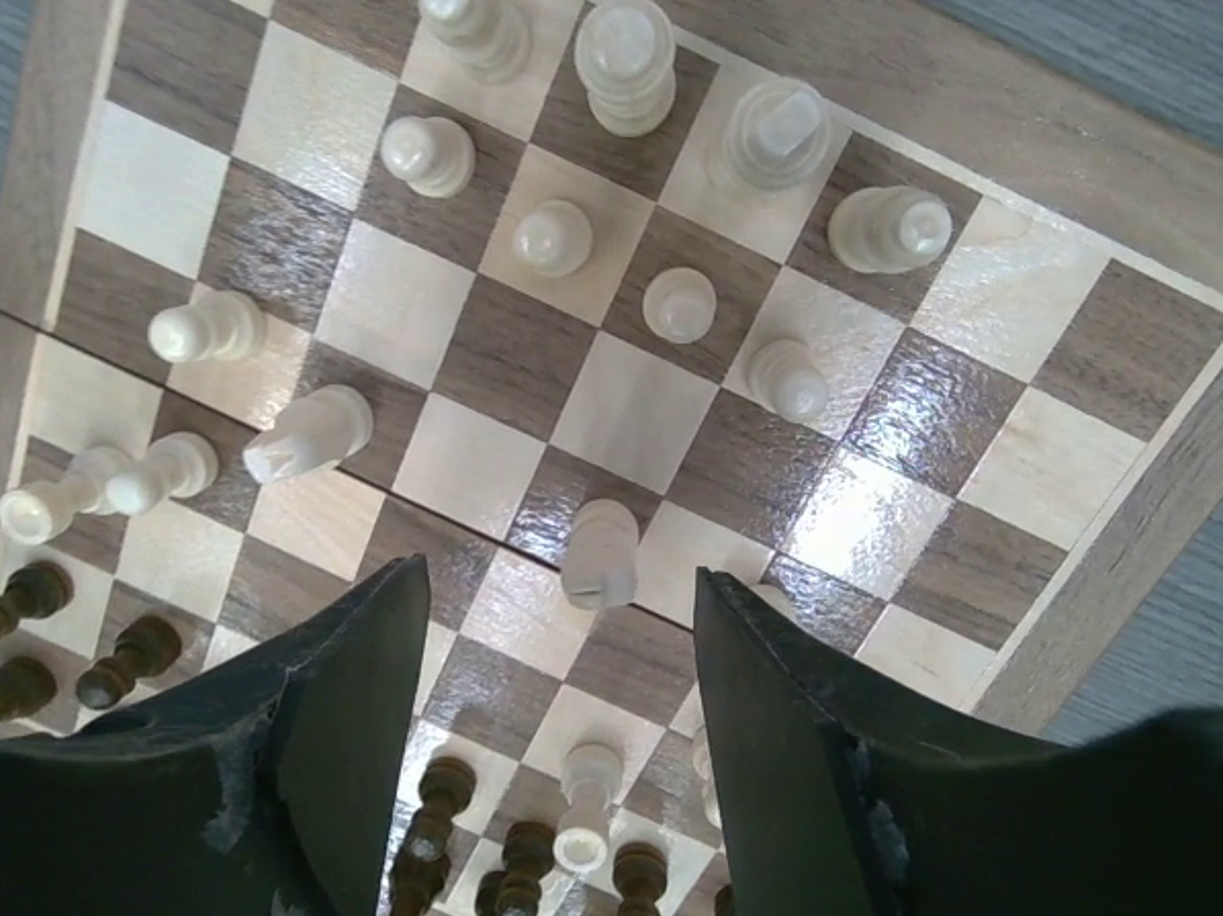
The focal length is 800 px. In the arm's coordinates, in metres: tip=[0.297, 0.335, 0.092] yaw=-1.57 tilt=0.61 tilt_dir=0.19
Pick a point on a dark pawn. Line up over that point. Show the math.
Dark pawn: at (39, 587)
Going straight down, the gripper lands at: (569, 553)
Error right in the picture ≈ -0.145 m
Error up in the picture ≈ -0.026 m
Picture right, in the arm's axes = (cos(yaw), sin(yaw)) = (cos(-1.57), sin(-1.57)) = (0.001, -1.000)
Picture up, in the arm's axes = (-sin(yaw), cos(yaw)) = (1.000, 0.001)
Move = error right × picture right + error up × picture up = -0.145 × (0.001, -1.000) + (-0.026) × (1.000, 0.001) = (-0.026, 0.145) m
Target = tip + move = (0.297, 0.335) + (-0.026, 0.145) = (0.271, 0.480) m
Distance to move = √((-0.026)² + 0.145²) = 0.147 m
Already lined up (within 0.02 m)? 0.147 ≥ 0.02, so no
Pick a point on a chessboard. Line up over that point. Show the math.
Chessboard: at (921, 520)
Going straight down, the gripper lands at: (569, 553)
Error right in the picture ≈ 0.079 m
Error up in the picture ≈ 0.001 m
Picture right, in the arm's axes = (cos(yaw), sin(yaw)) = (cos(-1.57), sin(-1.57)) = (0.001, -1.000)
Picture up, in the arm's axes = (-sin(yaw), cos(yaw)) = (1.000, 0.001)
Move = error right × picture right + error up × picture up = 0.079 × (0.001, -1.000) + 0.001 × (1.000, 0.001) = (0.001, -0.079) m
Target = tip + move = (0.297, 0.335) + (0.001, -0.079) = (0.298, 0.256) m
Distance to move = √(0.001² + (-0.079)²) = 0.079 m
Already lined up (within 0.02 m)? 0.079 ≥ 0.02, so no
